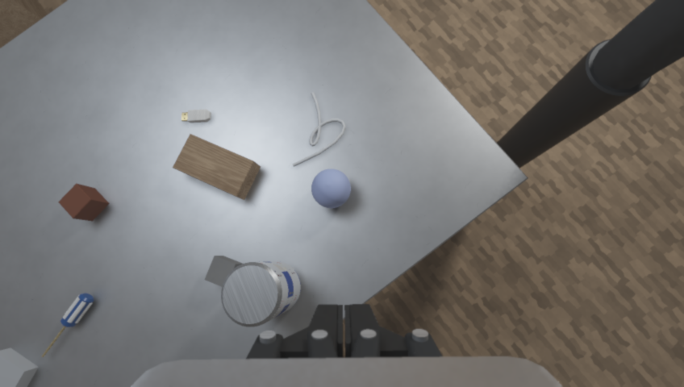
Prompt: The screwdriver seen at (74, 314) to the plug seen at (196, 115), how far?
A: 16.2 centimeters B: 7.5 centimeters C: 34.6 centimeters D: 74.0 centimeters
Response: C

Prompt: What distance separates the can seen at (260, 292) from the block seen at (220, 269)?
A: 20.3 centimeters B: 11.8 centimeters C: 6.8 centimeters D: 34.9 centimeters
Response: B

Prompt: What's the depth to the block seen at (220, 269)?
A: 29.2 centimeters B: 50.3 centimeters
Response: B

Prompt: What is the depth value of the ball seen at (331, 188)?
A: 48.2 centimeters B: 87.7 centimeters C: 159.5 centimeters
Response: A

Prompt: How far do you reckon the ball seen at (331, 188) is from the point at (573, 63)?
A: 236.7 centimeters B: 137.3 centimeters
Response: B

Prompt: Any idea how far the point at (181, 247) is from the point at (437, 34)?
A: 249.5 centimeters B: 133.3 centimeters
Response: B

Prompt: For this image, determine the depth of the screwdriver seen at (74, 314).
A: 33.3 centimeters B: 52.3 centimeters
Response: B

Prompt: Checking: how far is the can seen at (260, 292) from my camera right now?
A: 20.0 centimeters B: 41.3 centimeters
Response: B

